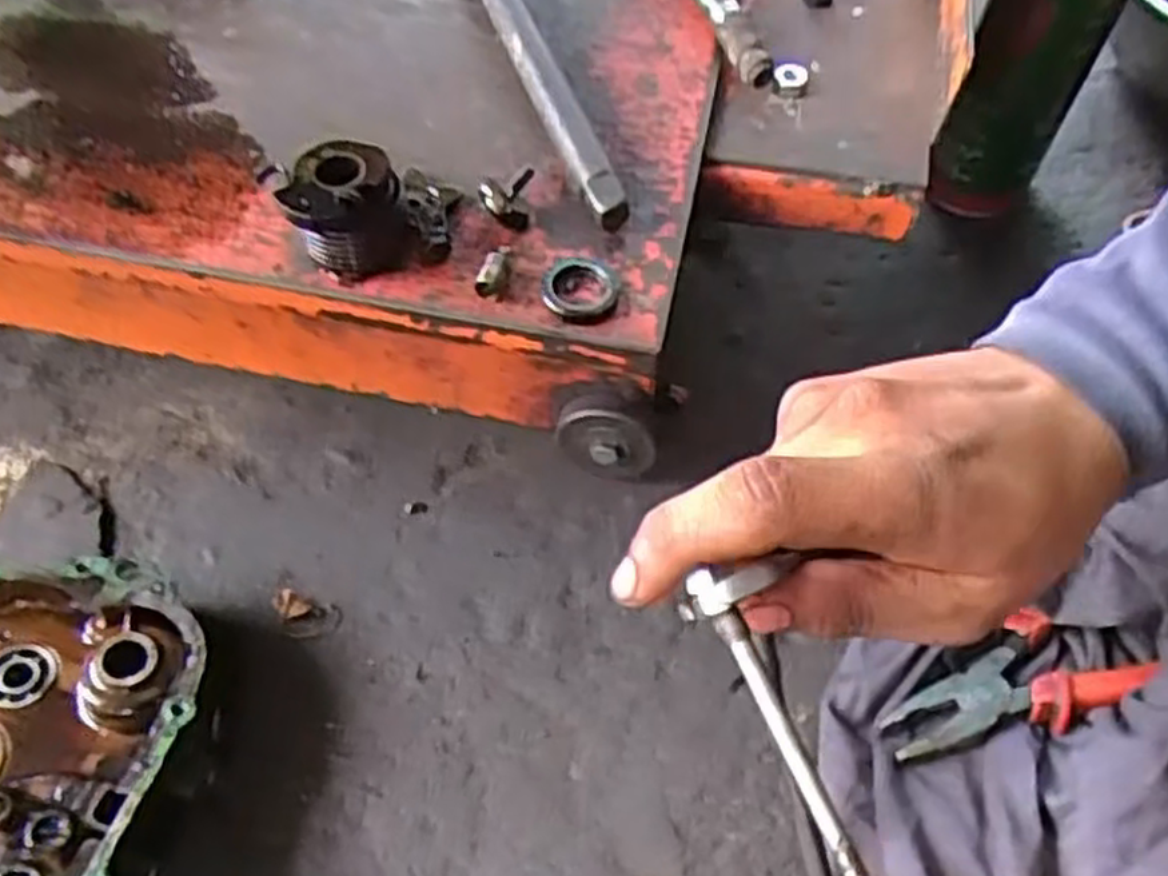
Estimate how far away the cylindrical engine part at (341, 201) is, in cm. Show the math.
Opposite edges: (349, 139), (349, 281)
Actual size ≈ 4.9 cm
Size in pixels = 281 − 139 = 142 px
Focal length ≈ 1000 px
Depth = focal length × actual size / size in pixels = 1000 × 4.9 / 142 = 34.5 cm
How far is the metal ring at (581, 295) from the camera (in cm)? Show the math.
Opposite edges: (541, 291), (621, 291)
Actual size ≈ 2.8 cm
Size in pixels = 621 − 541 = 80 px
Depth = focal length × actual size / size in pixels = 1000 × 2.8 / 80 = 35.0 cm
